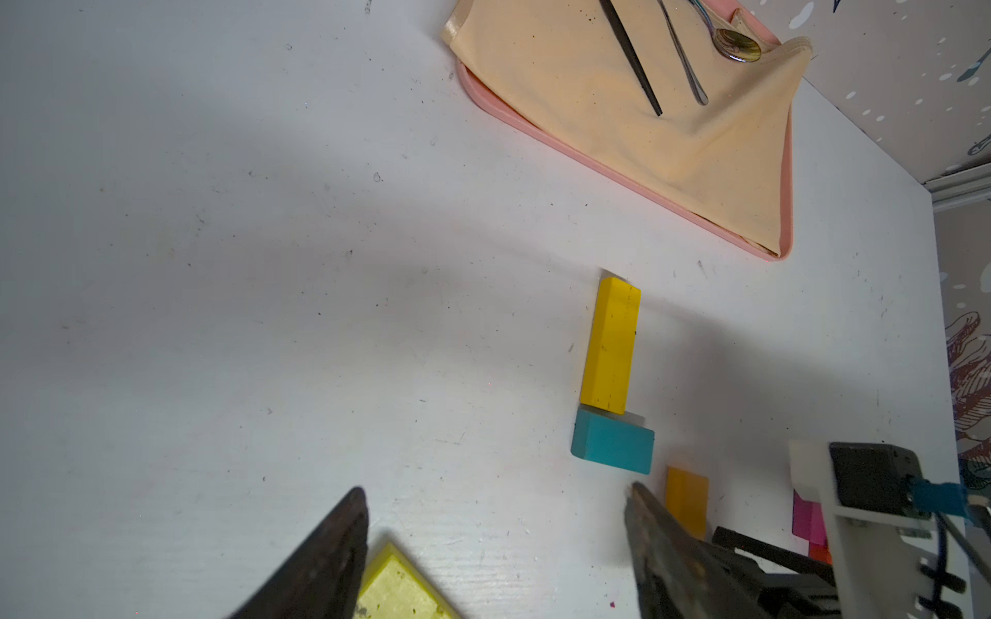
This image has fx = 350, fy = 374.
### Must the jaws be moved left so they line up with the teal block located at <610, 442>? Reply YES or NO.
NO

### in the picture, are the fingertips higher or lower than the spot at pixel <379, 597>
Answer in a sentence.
In the picture, the fingertips appear higher than the spot at pixel <379, 597>.

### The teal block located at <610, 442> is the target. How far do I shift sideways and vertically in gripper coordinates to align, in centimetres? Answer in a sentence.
Aligning the claw with the teal block located at <610, 442> in the tool frame takes 8.0 cm right and 9.8 cm down.

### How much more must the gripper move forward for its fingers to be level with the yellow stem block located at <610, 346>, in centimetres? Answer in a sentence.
Only counting the approach direction, the yellow stem block located at <610, 346> is forward of the fingertip plane by 14.7 cm.

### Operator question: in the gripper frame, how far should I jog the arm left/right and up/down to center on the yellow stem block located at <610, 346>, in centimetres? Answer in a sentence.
The in-plane displacement from the gripper axis to the yellow stem block located at <610, 346> amounts to 8.4 cm right and 5.0 cm down.

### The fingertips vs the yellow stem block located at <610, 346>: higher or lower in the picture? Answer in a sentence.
In the picture, the fingertips appear lower than the yellow stem block located at <610, 346>.

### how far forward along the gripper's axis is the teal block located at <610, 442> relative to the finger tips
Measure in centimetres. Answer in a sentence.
The forward offset of the teal block located at <610, 442> from the gripper's fingertips along the gripper's axis is 10.8 cm.

